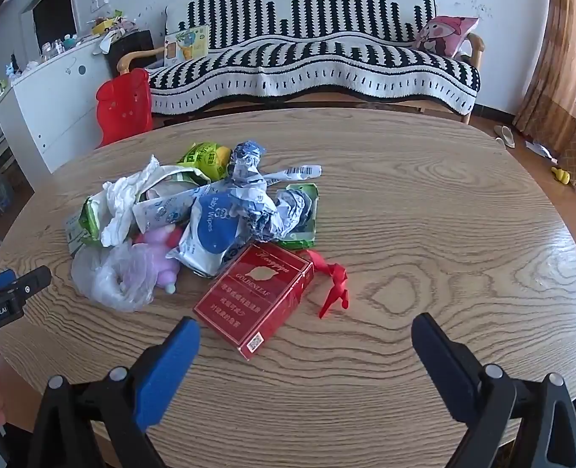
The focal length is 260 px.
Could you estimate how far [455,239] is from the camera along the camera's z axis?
22.9cm

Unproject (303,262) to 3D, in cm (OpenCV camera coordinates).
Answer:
(1.2, 2.2, 19.8)

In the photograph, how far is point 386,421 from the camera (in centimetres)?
13.4

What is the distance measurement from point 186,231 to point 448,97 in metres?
1.102

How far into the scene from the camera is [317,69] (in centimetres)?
83.7

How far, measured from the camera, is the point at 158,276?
0.202 m

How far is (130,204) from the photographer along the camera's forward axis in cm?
21.5

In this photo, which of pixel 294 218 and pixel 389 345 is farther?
pixel 294 218

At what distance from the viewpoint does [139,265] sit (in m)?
0.195

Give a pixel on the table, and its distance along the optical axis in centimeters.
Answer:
(432, 223), 24.5 centimeters

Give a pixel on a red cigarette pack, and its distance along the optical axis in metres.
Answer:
(254, 299), 0.182 metres

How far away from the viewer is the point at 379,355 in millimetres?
168

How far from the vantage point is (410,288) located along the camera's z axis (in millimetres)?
201

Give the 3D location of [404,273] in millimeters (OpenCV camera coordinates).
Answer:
(103, 34, 211)

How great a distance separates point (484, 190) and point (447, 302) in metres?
0.198

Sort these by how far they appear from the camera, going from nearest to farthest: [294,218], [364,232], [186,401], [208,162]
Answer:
[186,401] < [294,218] < [364,232] < [208,162]

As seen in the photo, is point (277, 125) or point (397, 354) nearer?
point (397, 354)

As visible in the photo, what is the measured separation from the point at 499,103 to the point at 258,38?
1.831 metres

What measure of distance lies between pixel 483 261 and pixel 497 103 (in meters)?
2.131
